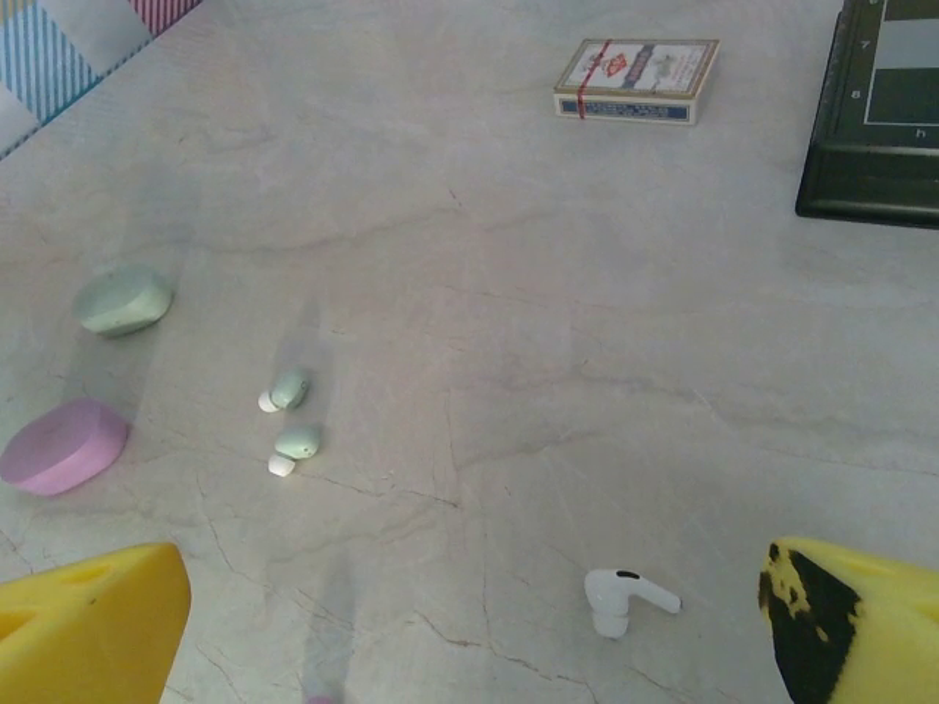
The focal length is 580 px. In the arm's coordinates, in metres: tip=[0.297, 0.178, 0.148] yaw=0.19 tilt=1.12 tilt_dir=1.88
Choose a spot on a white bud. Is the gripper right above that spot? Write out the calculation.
White bud: at (624, 599)
Spot straight below the gripper: (562, 684)
Gap right in the picture ≈ 0.025 m
Gap up in the picture ≈ 0.024 m
Picture right, in the arm's axes = (cos(yaw), sin(yaw)) = (cos(0.19), sin(0.19)) = (0.982, 0.189)
Picture up, in the arm's axes = (-sin(yaw), cos(yaw)) = (-0.189, 0.982)
Move = gap right · picture right + gap up · picture up = 0.025 · (0.982, 0.189) + 0.024 · (-0.189, 0.982) = (0.020, 0.028) m
Goal = tip + move = (0.297, 0.178) + (0.020, 0.028) = (0.317, 0.206) m
Length of the move = √(0.020² + 0.028²) = 0.034 m
Lined up (within 0.02 m)? 0.034 ≥ 0.02, so no
